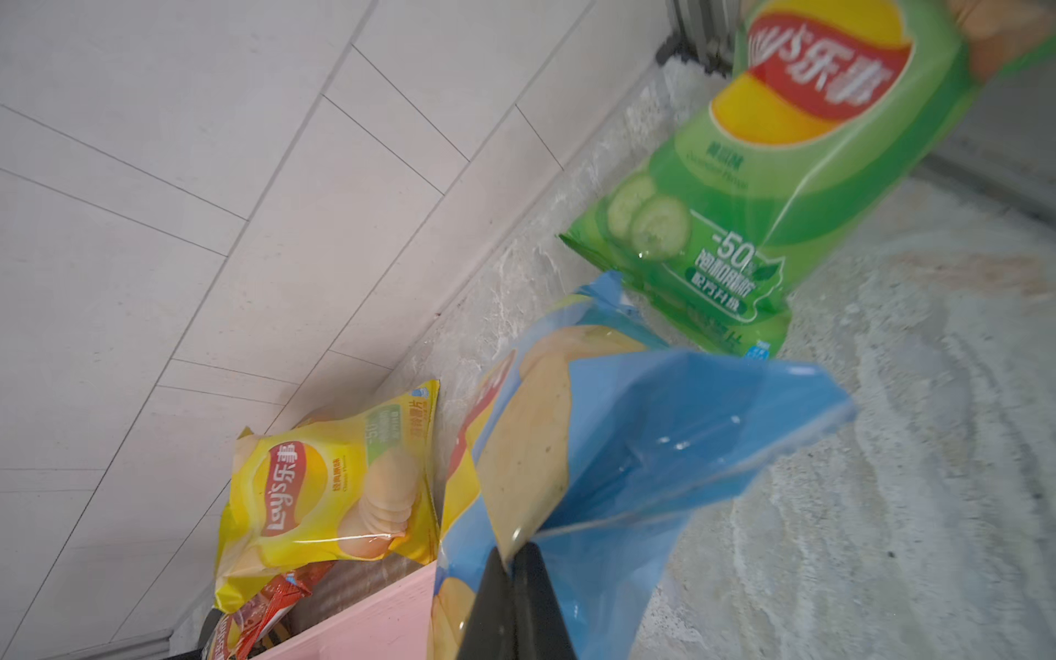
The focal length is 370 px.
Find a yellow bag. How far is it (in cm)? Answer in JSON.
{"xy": [331, 496], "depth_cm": 31.1}
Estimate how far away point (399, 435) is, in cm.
33.7
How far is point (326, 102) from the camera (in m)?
0.260
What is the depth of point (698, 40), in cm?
31.4
